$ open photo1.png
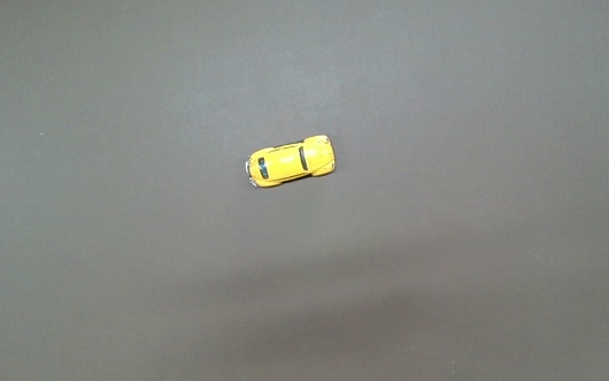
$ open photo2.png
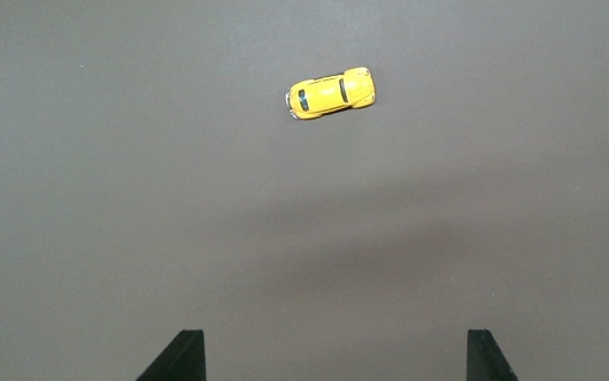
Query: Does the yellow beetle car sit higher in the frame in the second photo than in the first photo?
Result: yes
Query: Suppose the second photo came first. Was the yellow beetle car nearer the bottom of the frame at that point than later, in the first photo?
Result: no
